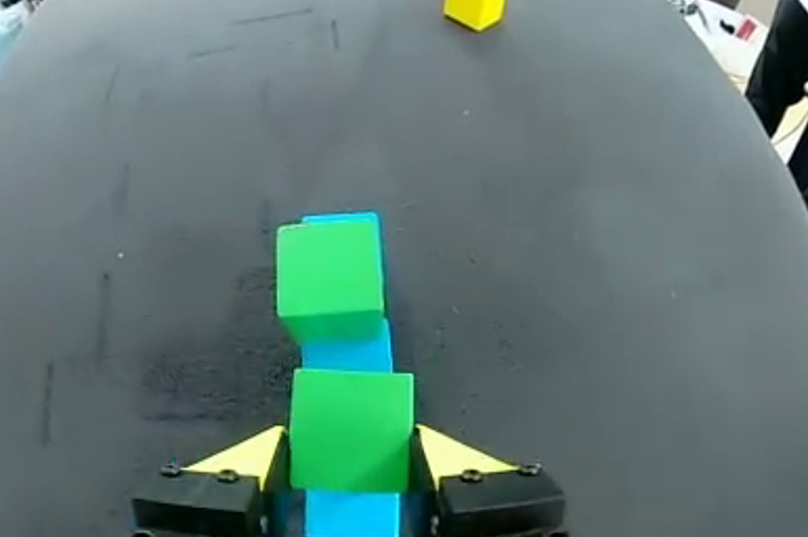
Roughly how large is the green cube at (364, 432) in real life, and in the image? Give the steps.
Physical size ≈ 3.1 cm
Endpoints: (289, 429), (409, 434)
Size in the image = √((409 − 289)² + (434 − 429)²) = 120 px
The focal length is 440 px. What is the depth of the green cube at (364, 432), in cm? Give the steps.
Distance = focal length × physical size / size in the image = 440 × 3.1 / 120 = 11.4 cm
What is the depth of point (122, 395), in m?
0.173
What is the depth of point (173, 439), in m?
0.165
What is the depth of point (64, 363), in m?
0.180
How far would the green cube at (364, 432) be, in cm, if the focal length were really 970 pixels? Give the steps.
Distance = focal length × physical size / size in the image = 970 × 3.1 / 120 = 25.1 cm
